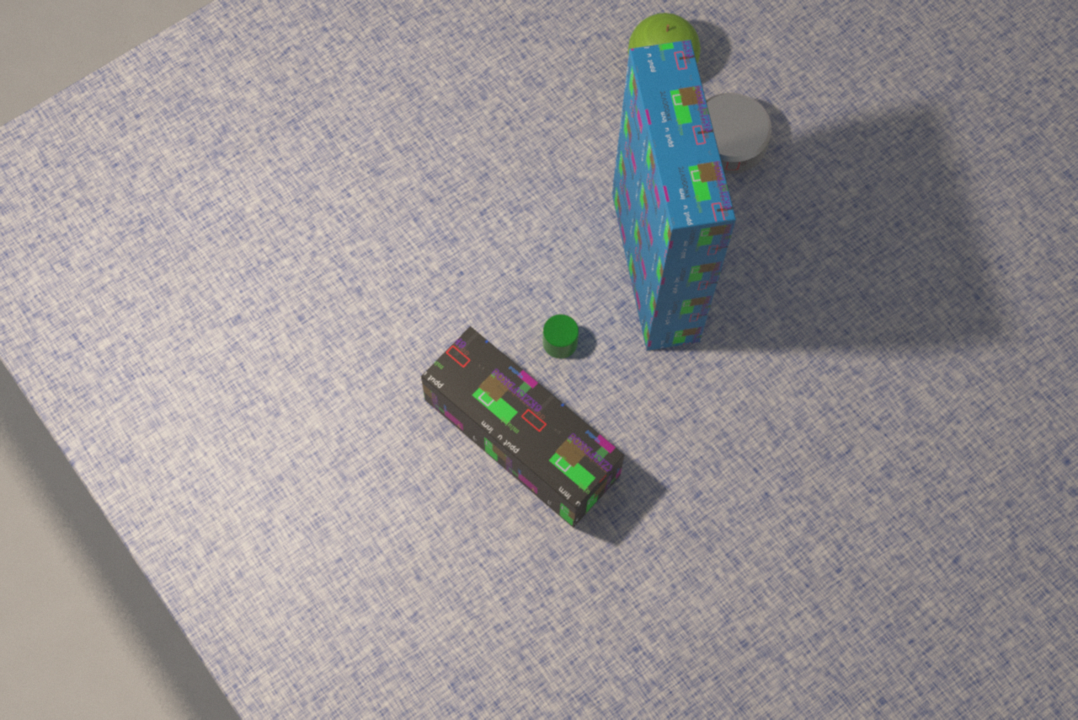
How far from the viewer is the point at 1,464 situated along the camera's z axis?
7.287 ft

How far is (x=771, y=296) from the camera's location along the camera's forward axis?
5.272 ft

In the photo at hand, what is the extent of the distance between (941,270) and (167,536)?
0.845 meters

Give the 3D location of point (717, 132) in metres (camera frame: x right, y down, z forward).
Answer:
(0.192, -0.243, 1.637)

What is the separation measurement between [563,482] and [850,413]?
1.045ft

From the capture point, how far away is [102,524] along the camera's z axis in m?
2.190

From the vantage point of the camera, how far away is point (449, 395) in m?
1.486

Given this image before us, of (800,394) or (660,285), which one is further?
(800,394)

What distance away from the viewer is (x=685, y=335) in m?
1.562

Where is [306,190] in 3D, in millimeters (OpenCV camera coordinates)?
(-250, -183, 1645)

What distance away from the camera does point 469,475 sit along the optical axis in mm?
1531

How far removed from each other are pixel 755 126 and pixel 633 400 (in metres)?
0.331

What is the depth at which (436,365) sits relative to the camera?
58.95 inches

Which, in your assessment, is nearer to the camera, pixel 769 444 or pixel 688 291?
pixel 688 291

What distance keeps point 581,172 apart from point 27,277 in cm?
59.7

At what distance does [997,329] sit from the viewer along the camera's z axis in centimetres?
159.7

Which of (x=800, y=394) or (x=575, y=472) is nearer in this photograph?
(x=575, y=472)
